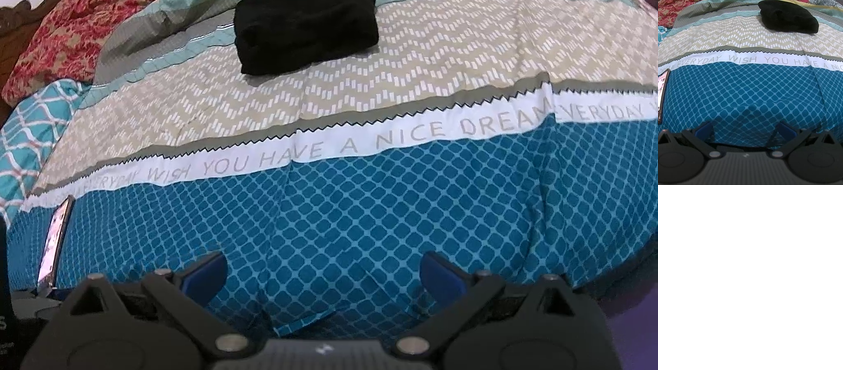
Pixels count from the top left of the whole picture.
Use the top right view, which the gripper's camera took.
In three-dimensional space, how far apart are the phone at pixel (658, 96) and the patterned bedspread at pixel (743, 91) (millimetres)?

238

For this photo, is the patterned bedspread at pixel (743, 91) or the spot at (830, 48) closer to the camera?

patterned bedspread at pixel (743, 91)

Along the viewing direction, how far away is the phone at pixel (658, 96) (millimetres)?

207

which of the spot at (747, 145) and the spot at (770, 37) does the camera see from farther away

spot at (770, 37)

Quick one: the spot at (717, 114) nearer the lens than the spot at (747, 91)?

Yes

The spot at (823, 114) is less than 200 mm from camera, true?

Yes

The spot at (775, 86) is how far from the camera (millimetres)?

192

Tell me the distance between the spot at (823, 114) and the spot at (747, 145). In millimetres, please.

142

